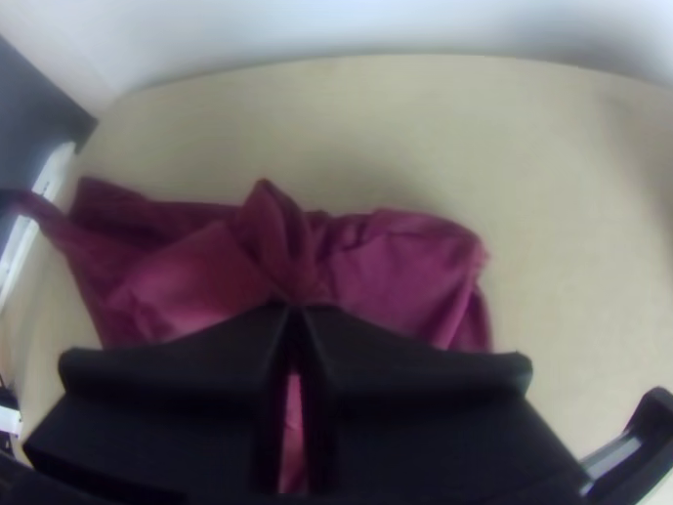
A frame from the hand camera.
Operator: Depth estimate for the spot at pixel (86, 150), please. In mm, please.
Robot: About 556 mm
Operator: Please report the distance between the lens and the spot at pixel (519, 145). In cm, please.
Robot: About 21.4 cm
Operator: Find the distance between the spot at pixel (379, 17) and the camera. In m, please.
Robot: About 0.366 m
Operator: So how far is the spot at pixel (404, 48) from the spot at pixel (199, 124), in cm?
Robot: About 30.3 cm
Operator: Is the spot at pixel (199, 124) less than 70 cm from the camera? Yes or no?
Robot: Yes
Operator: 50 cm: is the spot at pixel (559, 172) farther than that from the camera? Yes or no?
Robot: No
